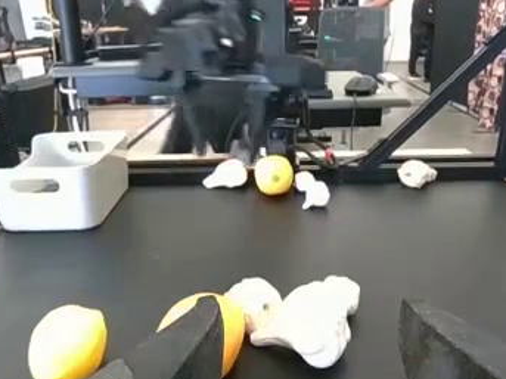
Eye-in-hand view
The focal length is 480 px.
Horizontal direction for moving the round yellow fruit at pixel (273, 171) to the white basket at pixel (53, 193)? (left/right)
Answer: left
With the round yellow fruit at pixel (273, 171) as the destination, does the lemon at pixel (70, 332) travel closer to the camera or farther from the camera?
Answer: farther
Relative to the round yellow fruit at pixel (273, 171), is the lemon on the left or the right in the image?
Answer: left
